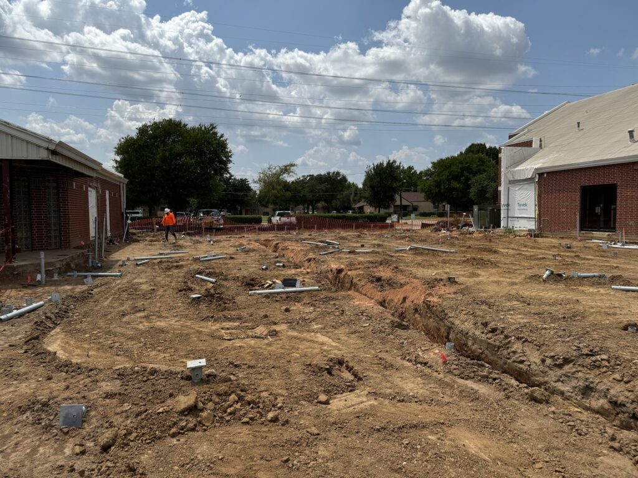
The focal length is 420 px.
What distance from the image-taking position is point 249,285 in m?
10.0

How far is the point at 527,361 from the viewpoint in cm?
480

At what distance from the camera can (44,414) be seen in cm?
362

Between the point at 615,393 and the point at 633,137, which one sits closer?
the point at 615,393

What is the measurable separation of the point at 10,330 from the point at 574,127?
29.8 metres

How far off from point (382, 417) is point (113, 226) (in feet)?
73.8

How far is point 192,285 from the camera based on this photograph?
32.7ft

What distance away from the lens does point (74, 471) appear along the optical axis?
286 centimetres

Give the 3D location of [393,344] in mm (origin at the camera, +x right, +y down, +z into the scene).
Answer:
(1043, 1479, 5820)

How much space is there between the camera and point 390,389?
4.35 metres

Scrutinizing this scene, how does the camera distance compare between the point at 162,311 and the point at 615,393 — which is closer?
the point at 615,393

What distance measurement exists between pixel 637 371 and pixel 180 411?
432 cm

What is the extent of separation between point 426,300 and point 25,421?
5.63 m

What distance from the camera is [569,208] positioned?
21.4m

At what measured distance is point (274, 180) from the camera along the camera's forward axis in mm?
74000

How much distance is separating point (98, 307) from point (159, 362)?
12.0 feet

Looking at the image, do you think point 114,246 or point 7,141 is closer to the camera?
point 7,141

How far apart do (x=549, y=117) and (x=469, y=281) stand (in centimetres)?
2751

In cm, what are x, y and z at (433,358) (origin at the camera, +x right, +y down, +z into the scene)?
(145, 152, 527)

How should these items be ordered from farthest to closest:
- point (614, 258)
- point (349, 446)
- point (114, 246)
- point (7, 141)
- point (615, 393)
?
point (114, 246) → point (614, 258) → point (7, 141) → point (615, 393) → point (349, 446)

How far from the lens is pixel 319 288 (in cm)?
941

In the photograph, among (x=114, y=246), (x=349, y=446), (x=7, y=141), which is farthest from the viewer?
(x=114, y=246)

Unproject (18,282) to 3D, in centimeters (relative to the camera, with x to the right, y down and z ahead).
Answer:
(-712, 103, 984)
